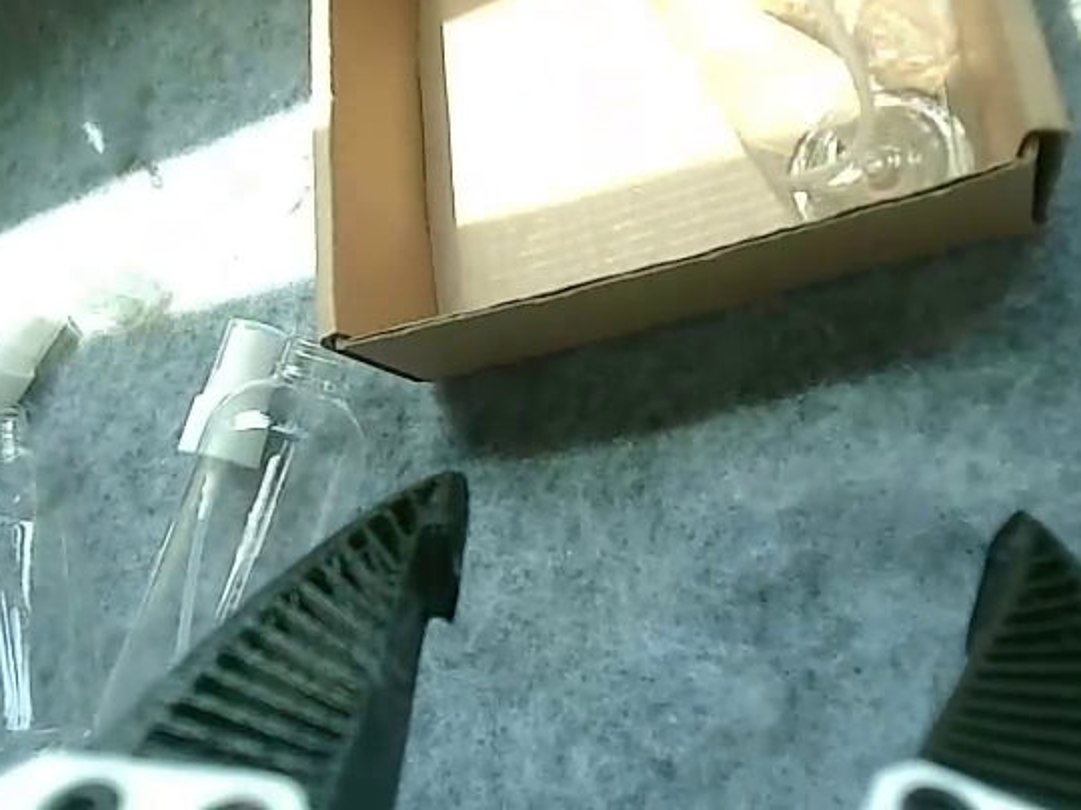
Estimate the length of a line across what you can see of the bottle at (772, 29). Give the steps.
Physical size ~ 6.4 cm
Opposite edges: (675, 41), (949, 10)
Size in pixels = sqrt((949 - 675)**2 + (41 - 10)**2) = 276 px
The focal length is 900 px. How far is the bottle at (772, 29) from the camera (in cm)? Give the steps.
Depth = focal length * physical size / size in pixels = 900 * 6.4 / 276 = 20.9 cm
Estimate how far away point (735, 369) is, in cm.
20.1
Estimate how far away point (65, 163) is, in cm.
35.6
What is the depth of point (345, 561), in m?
0.101
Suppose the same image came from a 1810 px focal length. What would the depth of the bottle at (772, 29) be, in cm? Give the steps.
Depth = focal length * physical size / size in pixels = 1810 * 6.4 / 276 = 42.0 cm
